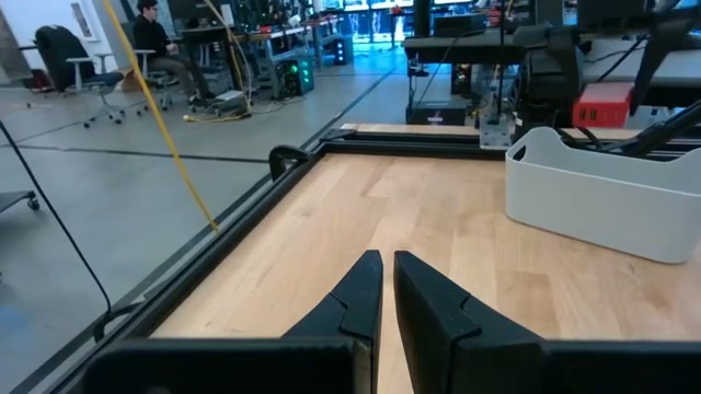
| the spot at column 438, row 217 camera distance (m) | 0.459 |
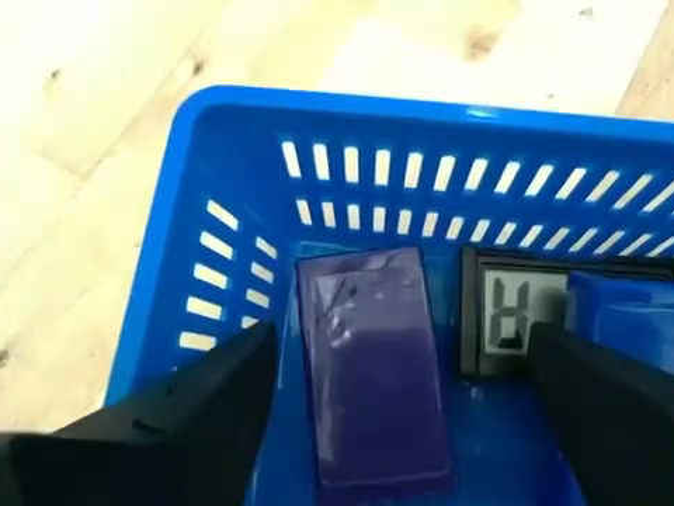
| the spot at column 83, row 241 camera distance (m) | 0.159 |
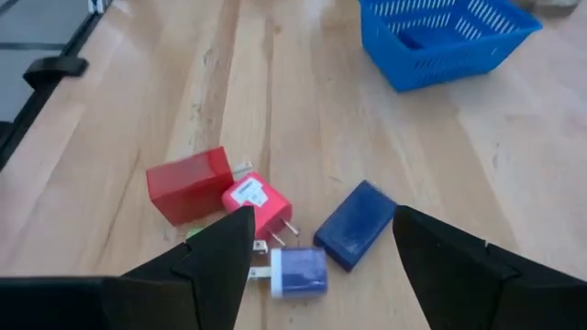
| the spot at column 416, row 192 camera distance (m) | 0.244 |
